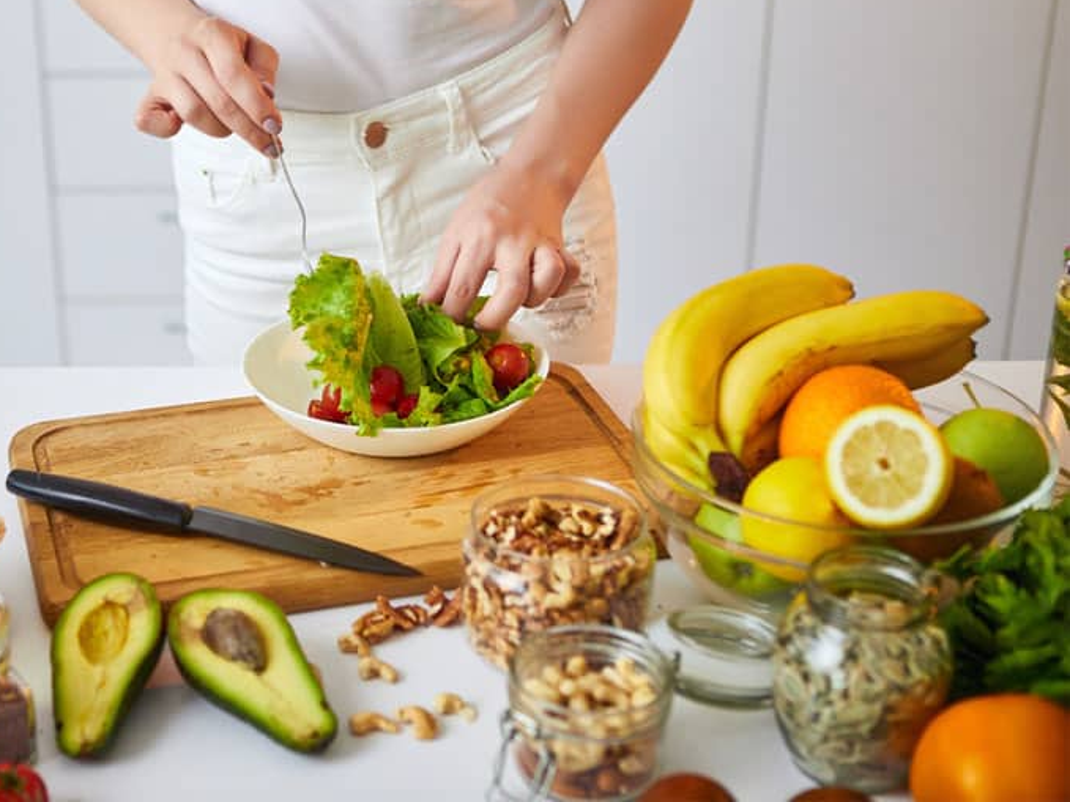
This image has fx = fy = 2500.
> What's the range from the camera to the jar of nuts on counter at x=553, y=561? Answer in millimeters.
1497
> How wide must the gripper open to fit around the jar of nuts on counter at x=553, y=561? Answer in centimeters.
9.3
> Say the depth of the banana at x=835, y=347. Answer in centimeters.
159.1
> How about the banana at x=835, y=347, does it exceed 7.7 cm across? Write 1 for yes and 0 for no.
0
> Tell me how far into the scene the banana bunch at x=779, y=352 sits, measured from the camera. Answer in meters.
1.577
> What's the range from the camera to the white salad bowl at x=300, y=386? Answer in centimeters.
188.1
